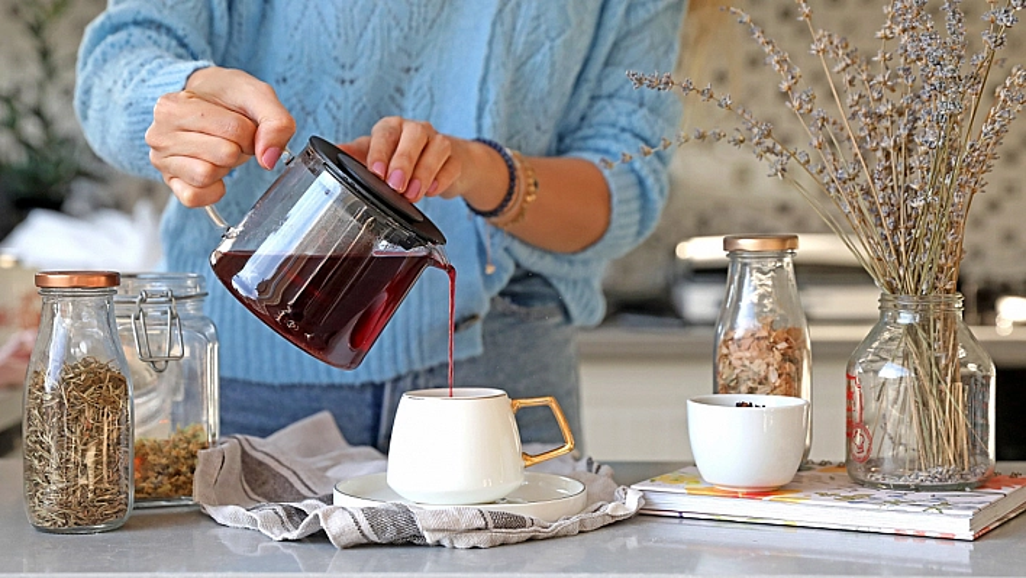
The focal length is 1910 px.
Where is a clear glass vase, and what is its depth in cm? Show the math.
Location: (920, 399)
Endpoints: (920, 296), (920, 488)
Span in pixels = 488 - 296 = 192 px
Actual span ≈ 13.4 cm
Distance = focal length · actual span / span in pixels = 1910 · 13.4 / 192 = 133.3 cm
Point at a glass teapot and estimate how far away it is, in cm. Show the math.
Location: (326, 255)
Endpoints: (222, 281), (434, 223)
Span in pixels = √((434 - 222)² + (281 - 223)²) = 220 px
Actual span ≈ 14.8 cm
Distance = focal length · actual span / span in pixels = 1910 · 14.8 / 220 = 128.5 cm
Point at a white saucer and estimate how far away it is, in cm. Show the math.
Location: (520, 501)
Endpoints: (335, 493), (587, 496)
Span in pixels = √((587 - 335)² + (496 - 493)²) = 252 px
Actual span ≈ 17.6 cm
Distance = focal length · actual span / span in pixels = 1910 · 17.6 / 252 = 133.4 cm
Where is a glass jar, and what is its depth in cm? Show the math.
Location: (77, 407)
Endpoints: (77, 271), (77, 532)
Span in pixels = 532 - 271 = 261 px
Actual span ≈ 17.5 cm
Distance = focal length · actual span / span in pixels = 1910 · 17.5 / 261 = 128.1 cm
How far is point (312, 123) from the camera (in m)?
1.675
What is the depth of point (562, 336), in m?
1.789
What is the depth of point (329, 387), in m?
1.690
